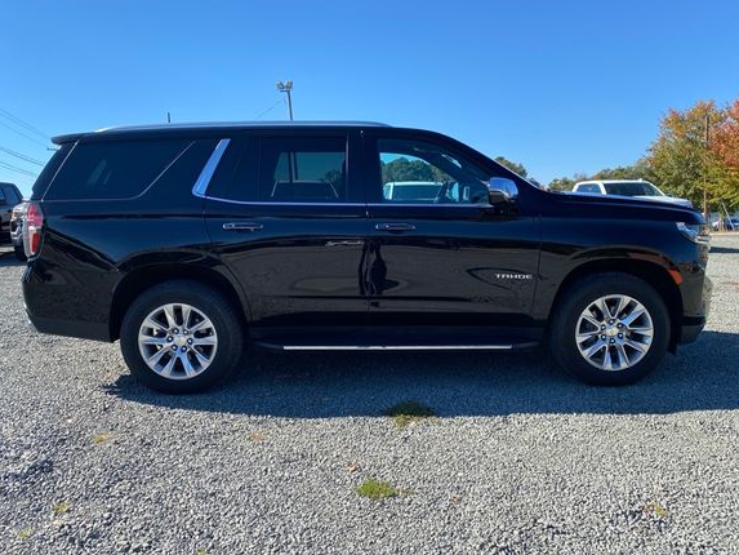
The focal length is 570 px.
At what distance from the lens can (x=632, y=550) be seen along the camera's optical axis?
2.34 m

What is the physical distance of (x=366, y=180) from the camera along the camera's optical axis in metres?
4.22

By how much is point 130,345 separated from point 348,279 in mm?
1642

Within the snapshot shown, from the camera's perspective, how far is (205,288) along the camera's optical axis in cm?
419

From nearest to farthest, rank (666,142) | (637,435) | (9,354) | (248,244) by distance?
(637,435) → (248,244) → (9,354) → (666,142)

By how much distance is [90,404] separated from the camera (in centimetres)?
401

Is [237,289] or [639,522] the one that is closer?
[639,522]

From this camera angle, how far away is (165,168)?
13.8 feet

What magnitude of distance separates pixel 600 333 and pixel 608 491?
1.64 metres

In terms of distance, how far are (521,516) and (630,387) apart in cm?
210

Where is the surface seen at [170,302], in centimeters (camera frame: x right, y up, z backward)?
(-143, -18, -413)

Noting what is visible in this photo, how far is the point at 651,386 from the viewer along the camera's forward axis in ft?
14.0

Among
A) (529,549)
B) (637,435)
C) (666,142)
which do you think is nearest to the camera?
(529,549)

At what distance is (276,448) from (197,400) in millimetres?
1055

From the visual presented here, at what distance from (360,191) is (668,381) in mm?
2786

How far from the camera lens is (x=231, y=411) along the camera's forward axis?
3.89m

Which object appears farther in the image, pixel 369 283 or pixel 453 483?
pixel 369 283

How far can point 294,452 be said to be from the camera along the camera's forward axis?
3.25 m

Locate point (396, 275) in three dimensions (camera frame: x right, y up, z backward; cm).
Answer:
(20, 1, -414)

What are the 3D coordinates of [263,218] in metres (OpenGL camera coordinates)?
(-0.76, 0.42, -4.10)

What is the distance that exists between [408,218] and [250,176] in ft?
3.94

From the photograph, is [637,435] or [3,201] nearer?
[637,435]

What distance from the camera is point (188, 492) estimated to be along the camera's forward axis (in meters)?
2.83
